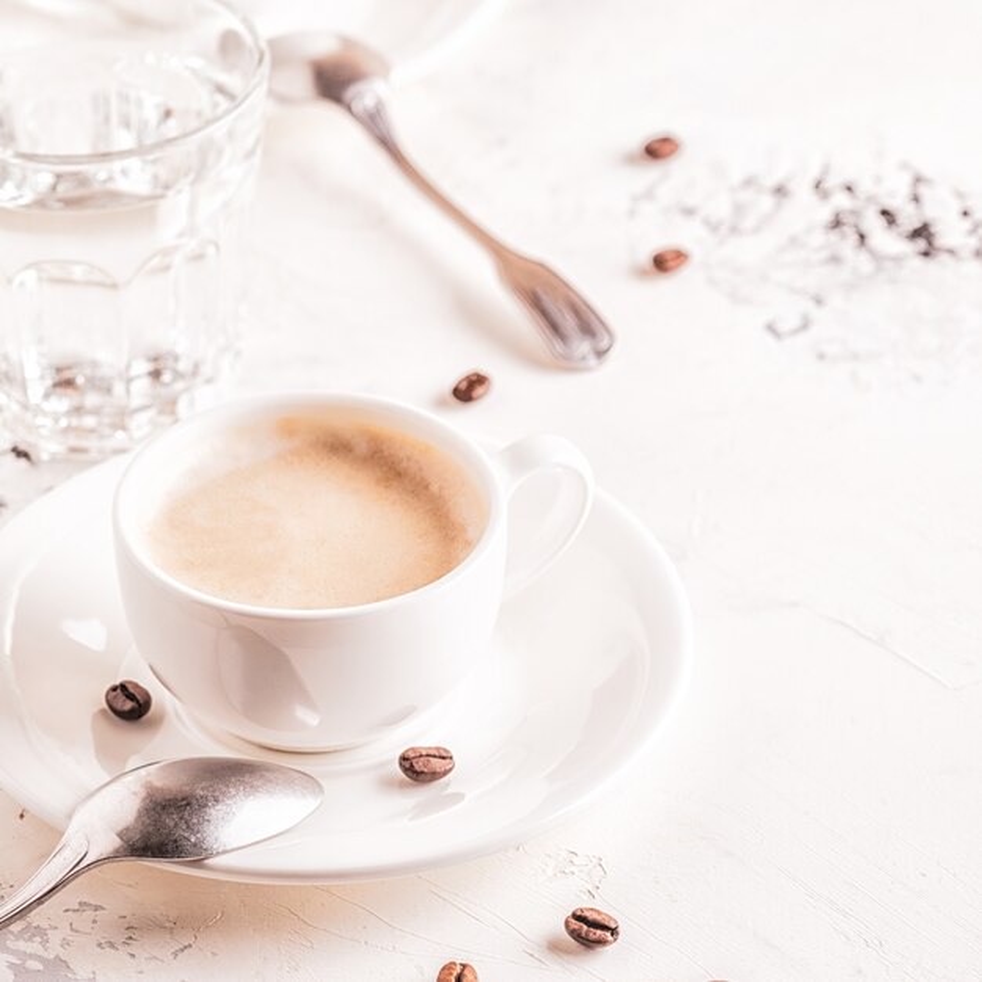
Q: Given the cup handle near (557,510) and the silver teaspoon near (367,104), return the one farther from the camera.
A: silver teaspoon
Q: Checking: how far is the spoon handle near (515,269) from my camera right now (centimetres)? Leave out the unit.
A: 62.6
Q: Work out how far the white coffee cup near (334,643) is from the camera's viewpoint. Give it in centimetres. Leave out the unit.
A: 43.8
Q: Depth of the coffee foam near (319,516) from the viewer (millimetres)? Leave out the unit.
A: 472
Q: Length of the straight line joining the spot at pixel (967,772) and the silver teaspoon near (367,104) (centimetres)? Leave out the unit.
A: 28.6
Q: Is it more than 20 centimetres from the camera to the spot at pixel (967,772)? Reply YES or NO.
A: YES
